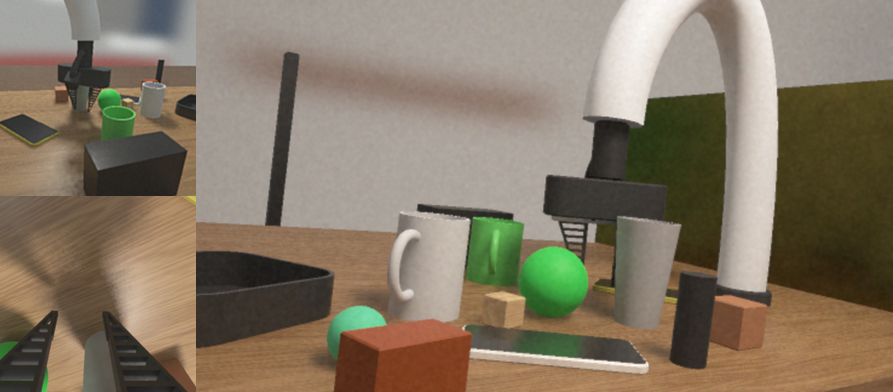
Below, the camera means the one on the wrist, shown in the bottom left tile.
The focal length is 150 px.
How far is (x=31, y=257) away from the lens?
118 millimetres

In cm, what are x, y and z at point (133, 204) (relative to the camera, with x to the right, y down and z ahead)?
(2.4, -6.3, 11.0)

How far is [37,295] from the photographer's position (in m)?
0.136

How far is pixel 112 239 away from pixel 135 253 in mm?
23

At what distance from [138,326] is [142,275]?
0.060m

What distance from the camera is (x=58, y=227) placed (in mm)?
110

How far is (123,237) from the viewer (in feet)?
0.395

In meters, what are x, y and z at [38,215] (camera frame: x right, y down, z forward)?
(-0.042, -0.055, 0.105)

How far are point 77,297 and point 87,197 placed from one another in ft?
0.264

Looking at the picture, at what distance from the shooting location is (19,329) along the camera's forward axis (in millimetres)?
153

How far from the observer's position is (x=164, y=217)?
0.384 ft

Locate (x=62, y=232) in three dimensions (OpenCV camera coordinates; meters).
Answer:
(-0.027, -0.046, 0.112)

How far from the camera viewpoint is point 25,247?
0.373ft

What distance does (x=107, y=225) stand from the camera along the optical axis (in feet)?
0.375

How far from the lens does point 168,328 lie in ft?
0.578
